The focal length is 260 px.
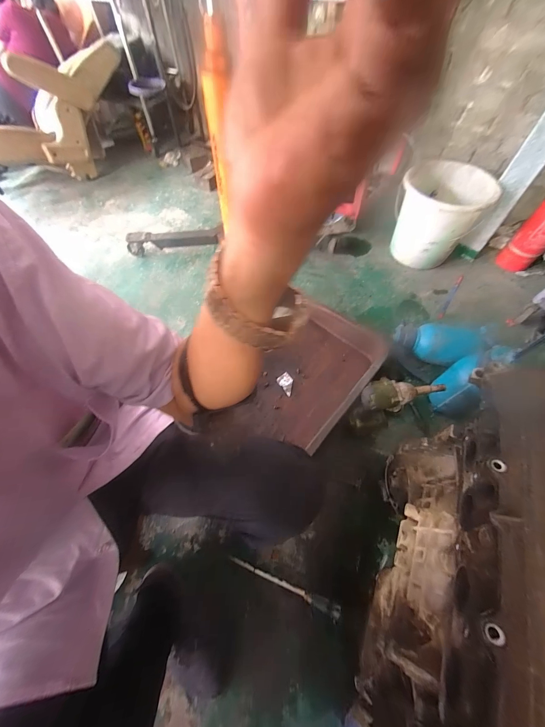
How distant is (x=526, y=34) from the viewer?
0.844 metres

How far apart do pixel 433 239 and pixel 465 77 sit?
22.91 inches

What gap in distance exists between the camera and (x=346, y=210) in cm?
119.1

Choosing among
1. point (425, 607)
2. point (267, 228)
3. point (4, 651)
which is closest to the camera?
point (267, 228)

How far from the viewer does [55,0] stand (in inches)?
52.41

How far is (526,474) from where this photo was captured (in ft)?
0.835

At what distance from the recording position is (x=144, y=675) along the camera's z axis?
1.445 ft

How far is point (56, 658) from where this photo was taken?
0.300m

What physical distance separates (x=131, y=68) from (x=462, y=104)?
1807 mm

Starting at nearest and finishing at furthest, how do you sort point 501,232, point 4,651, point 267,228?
point 267,228
point 4,651
point 501,232

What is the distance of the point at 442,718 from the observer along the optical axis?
0.850 feet

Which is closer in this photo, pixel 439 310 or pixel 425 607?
pixel 425 607

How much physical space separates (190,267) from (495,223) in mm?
1270

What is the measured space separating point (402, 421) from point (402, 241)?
0.766 metres

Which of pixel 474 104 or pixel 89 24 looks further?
pixel 89 24

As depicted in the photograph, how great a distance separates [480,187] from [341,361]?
35.49 inches

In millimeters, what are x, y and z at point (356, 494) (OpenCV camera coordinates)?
(232, 361, 732)

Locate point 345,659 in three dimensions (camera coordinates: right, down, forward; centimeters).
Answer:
(16.2, 66.2, 59.3)

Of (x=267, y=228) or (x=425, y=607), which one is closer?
(x=267, y=228)

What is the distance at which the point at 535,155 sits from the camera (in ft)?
2.861

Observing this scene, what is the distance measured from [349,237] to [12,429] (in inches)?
53.98

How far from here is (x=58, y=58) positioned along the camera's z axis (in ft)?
5.592

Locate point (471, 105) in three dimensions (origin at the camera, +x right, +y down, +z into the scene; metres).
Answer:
(0.774, -1.002, 1.030)
